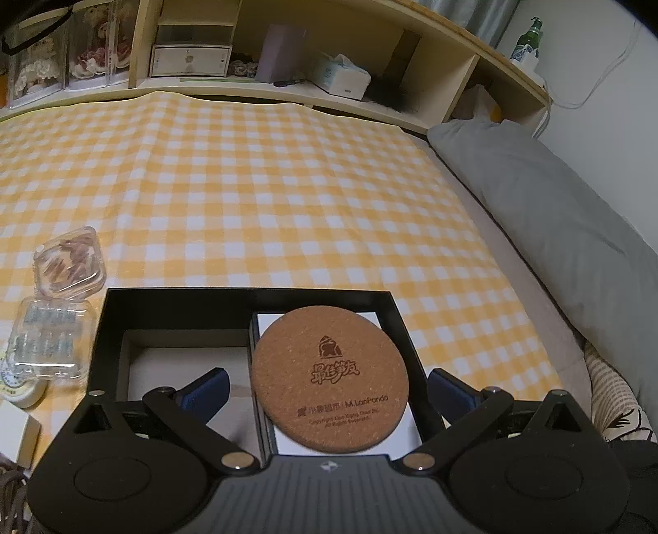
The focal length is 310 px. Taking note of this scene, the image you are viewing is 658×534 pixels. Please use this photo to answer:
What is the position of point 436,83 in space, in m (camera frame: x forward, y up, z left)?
(0.616, 0.564, -0.280)

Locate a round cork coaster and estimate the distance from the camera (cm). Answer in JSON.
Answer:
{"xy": [329, 378], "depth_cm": 17.5}

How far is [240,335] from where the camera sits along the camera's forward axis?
21.7cm

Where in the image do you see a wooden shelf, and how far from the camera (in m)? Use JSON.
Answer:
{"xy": [288, 88], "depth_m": 0.526}

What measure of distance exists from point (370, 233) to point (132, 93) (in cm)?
51.0

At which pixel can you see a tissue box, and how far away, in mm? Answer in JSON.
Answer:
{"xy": [341, 76], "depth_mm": 551}

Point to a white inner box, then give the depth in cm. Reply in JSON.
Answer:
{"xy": [288, 446], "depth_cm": 15.0}

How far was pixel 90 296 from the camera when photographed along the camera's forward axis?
20.6 centimetres

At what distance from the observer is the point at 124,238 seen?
248mm

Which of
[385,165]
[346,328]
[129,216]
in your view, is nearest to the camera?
[346,328]

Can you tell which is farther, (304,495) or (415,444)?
(415,444)

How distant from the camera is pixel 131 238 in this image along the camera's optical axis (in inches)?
9.89

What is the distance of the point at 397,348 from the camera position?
0.682 feet

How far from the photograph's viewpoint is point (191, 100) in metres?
0.421

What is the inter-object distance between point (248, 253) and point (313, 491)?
262 millimetres

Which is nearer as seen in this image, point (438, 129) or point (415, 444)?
point (415, 444)

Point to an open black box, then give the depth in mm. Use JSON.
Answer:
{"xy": [247, 302], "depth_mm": 196}

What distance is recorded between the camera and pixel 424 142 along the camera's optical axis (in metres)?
0.641

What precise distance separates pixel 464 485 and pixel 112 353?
19.4 centimetres

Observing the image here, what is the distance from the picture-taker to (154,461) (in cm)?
5.4

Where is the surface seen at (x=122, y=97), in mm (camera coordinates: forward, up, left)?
(380, 376, 382)

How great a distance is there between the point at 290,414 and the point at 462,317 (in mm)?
250

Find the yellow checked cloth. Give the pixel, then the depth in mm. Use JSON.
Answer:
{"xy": [267, 185], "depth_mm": 355}
